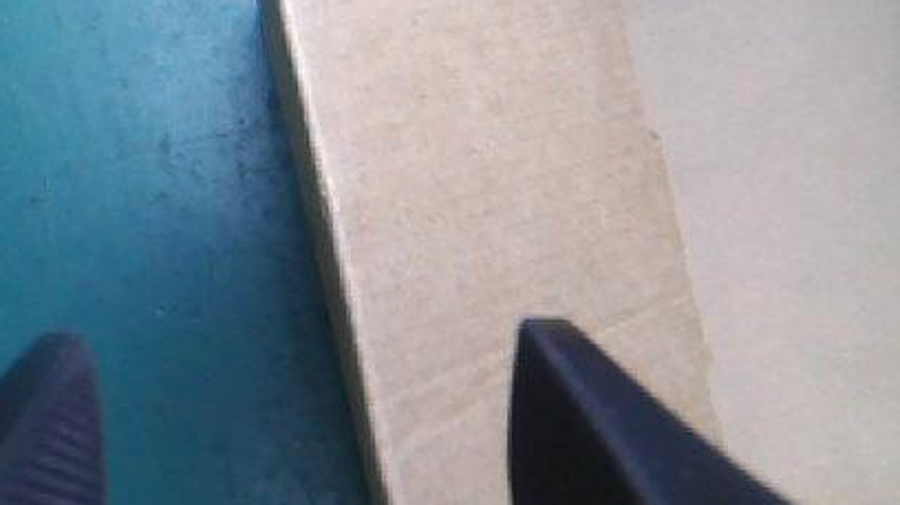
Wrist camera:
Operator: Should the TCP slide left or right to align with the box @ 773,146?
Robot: right
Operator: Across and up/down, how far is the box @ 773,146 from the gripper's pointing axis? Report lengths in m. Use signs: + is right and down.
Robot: [0.137, 0.047]
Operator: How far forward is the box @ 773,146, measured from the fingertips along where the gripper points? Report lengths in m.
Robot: 0.190
